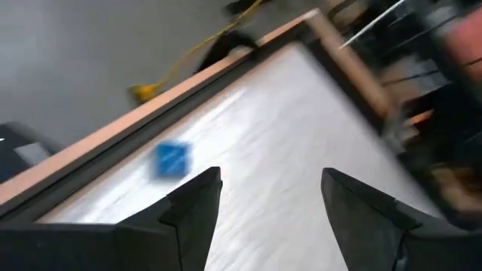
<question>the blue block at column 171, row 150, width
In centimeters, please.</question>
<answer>3.3</answer>
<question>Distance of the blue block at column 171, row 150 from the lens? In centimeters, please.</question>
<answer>25.4</answer>
